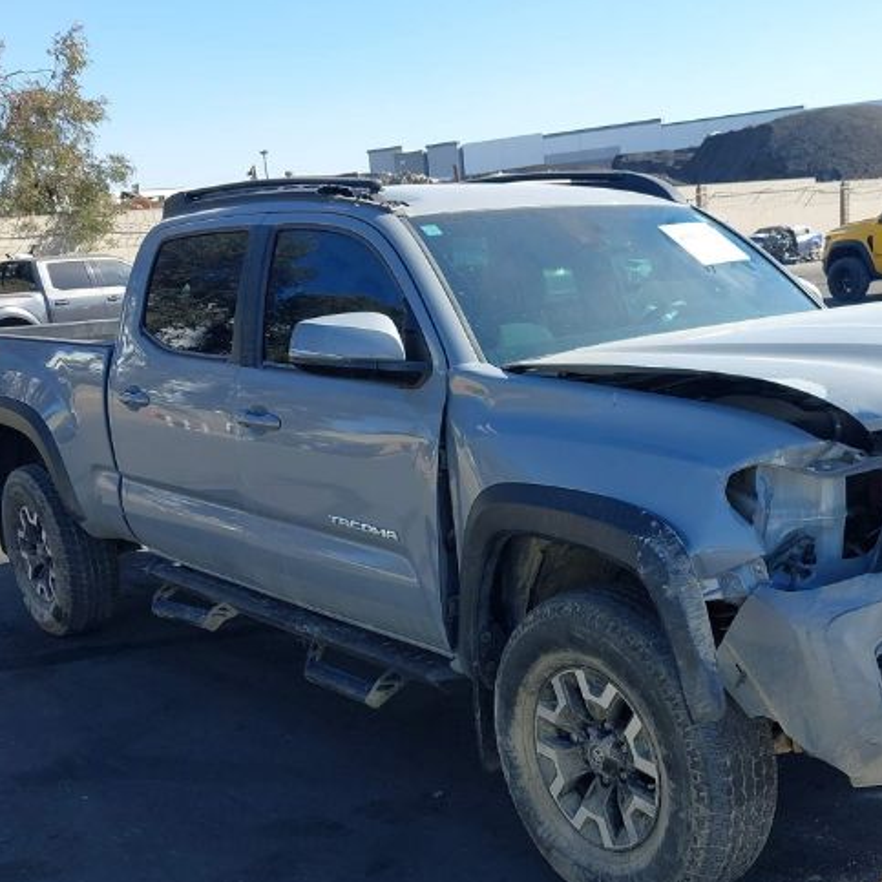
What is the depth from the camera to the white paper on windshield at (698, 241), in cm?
509.0
